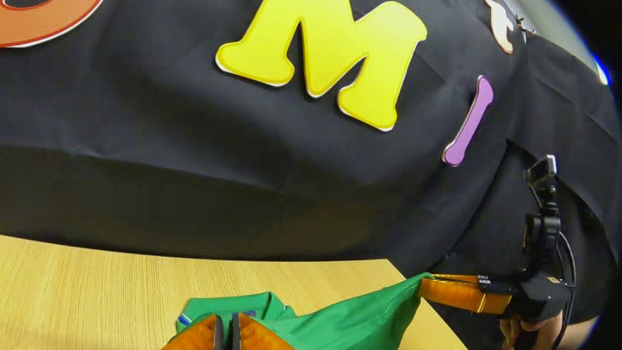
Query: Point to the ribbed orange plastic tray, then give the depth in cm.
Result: This photo doesn't show any ribbed orange plastic tray.
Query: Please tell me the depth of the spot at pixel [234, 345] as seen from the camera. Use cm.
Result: around 9.2 centimetres
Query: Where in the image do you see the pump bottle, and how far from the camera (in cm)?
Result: There isn't a pump bottle in this view.
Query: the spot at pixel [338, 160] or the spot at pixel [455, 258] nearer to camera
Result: the spot at pixel [338, 160]
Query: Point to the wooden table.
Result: [42, 321]
